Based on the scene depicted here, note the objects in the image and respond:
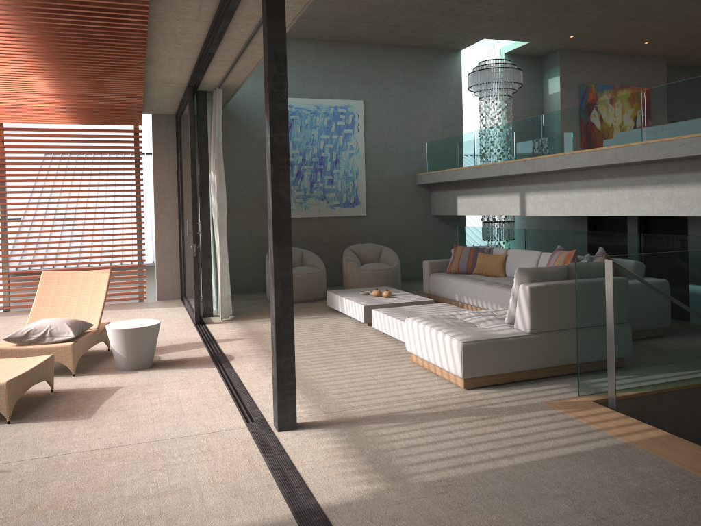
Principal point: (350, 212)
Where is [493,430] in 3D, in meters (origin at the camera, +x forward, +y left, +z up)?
(3.68, -0.87, -1.33)

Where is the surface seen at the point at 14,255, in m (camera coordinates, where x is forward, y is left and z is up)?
(8.99, 4.99, -0.65)

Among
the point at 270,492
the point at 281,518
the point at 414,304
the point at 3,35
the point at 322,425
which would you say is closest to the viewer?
the point at 281,518

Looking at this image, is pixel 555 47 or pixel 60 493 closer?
pixel 60 493

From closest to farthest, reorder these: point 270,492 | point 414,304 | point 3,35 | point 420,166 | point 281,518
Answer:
point 281,518 → point 270,492 → point 3,35 → point 414,304 → point 420,166

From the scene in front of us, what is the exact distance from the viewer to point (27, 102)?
7361 mm

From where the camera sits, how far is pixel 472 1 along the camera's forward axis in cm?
873

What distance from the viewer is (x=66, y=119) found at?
28.6 feet

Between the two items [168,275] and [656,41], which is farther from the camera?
[656,41]

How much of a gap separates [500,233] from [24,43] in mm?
7447

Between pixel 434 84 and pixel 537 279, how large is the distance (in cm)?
709

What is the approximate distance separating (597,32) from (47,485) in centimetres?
1043

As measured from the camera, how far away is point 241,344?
6215 millimetres

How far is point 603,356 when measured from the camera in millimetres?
4350

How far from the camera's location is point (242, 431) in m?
3.82

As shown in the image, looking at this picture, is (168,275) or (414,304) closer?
(414,304)

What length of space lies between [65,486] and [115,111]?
605 centimetres

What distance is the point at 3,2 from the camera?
12.9 feet

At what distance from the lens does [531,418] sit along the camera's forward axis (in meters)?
3.87

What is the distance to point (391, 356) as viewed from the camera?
18.2 feet

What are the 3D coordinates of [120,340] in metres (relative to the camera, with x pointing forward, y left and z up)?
(5.32, 2.02, -1.12)

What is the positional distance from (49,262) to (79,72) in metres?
7.15

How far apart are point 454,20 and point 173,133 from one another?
15.8 ft
